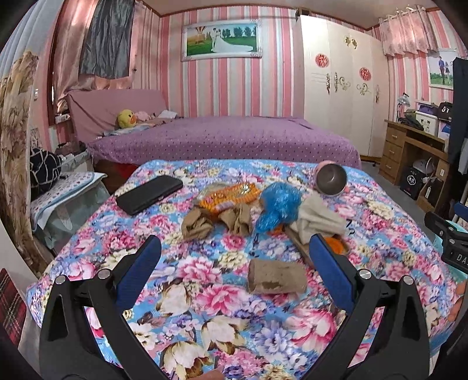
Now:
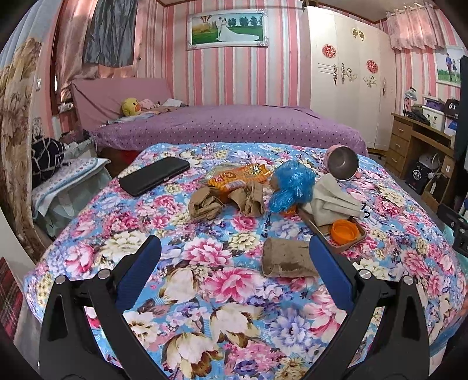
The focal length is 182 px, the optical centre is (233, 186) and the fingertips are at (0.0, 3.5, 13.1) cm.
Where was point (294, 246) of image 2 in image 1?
[275, 267]
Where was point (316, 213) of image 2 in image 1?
[301, 232]
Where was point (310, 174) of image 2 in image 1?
[295, 195]
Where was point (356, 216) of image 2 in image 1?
[341, 234]
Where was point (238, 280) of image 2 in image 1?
[226, 296]
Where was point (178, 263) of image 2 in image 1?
[172, 280]
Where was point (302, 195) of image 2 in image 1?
[287, 216]
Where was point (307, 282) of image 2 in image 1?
[289, 297]
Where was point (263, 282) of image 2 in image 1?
[249, 298]
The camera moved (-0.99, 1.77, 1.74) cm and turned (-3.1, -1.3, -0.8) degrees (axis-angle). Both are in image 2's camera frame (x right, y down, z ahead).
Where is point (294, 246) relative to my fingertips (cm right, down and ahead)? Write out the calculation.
In image 1: (275, 267)
Lens distortion: small
With the camera's turn undone = (275, 267) rotated by (3.1, 1.3, 0.8) degrees = (277, 256)
Shift in x = 277 - 294 = -17 px
Pixels from centre = 277 - 233 = 44 px
Depth = (focal length · move right - pixels from centre · move ahead) / shift = (182 · (-0.99) - 44 · 1.74) / (-17) = (-180.18 - 76.56) / (-17) = -256.74 / (-17) = 15.1 cm
Right of the camera ≈ 5.5 cm
Down from the camera ≈ 5.5 cm
From the fingertips = (right, down, depth) - fingertips = (5.5, 5.5, 15.1) - (0.0, 3.5, 13.1) = (5.5, 2.0, 2.0) cm
Would the fingertips close on that exact spot? no
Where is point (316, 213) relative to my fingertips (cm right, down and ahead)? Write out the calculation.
In image 1: (301, 232)
Lens distortion: too large to triangulate
Depth ≈ 22.8 cm
Right of the camera ≈ 11.3 cm
Down from the camera ≈ 3.8 cm
From the fingertips = (right, down, depth) - fingertips = (11.3, 3.8, 22.8) - (0.0, 3.5, 13.1) = (11.3, 0.3, 9.7) cm
Would the fingertips close on that exact spot? no
